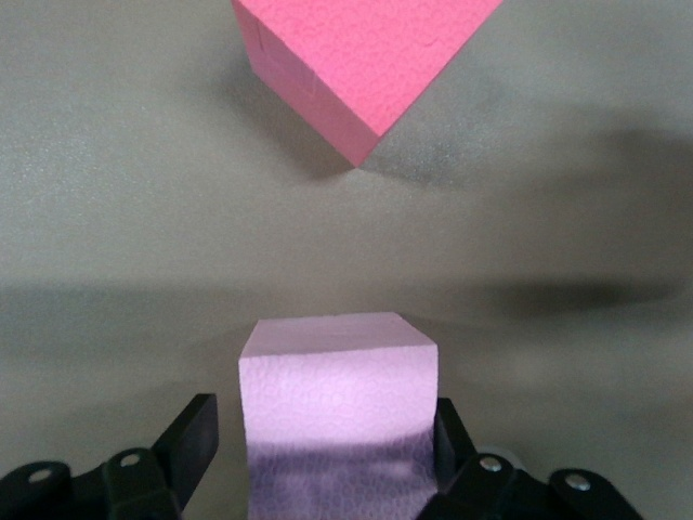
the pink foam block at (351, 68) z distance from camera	0.124 meters
